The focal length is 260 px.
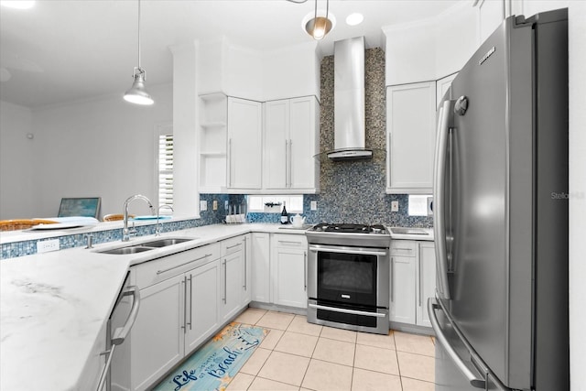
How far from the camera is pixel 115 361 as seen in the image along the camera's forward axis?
4.16 feet

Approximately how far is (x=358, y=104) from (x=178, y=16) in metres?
1.99

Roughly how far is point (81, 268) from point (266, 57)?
9.36 feet

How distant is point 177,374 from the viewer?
5.78 feet

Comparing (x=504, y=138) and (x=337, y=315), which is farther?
(x=337, y=315)

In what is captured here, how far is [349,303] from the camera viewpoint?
2395mm

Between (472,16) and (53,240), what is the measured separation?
3.52 metres

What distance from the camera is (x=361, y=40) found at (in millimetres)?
2805

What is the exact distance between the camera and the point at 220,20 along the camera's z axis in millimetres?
2525

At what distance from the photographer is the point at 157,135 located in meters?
4.15

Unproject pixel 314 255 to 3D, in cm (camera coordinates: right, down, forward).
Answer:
(21, 59, 251)

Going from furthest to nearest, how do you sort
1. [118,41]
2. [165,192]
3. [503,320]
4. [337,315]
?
[165,192] > [118,41] > [337,315] > [503,320]

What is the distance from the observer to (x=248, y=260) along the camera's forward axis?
2.71m

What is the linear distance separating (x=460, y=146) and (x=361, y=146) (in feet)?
6.27

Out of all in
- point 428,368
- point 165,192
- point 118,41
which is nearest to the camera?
point 428,368

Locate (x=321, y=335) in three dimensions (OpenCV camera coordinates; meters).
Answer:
(0.26, 1.25, 2.29)

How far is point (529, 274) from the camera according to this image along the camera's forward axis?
23.7 inches

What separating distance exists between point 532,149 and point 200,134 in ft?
9.58

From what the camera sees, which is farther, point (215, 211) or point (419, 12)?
point (215, 211)

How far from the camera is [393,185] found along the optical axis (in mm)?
2617

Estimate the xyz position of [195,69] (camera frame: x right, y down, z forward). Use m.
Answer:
(-1.10, -1.43, 2.89)

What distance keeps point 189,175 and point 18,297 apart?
7.27ft
